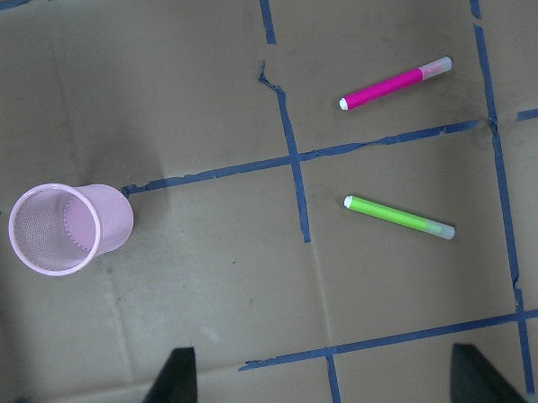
How far should the fingers shift up or down, in the wrist frame, to be in line with the pink pen?
(A) up: 15.7 cm
(B) down: 15.7 cm
Answer:
(A) up: 15.7 cm
The pink pen, relative to the gripper: left side or right side?
(A) right
(B) left
Answer:
(A) right
how far do the fingers have to go forward to get to the pink pen
(A) 67.5 cm
(B) 16.4 cm
(C) 8.0 cm
(D) 33.2 cm
Answer:
(D) 33.2 cm
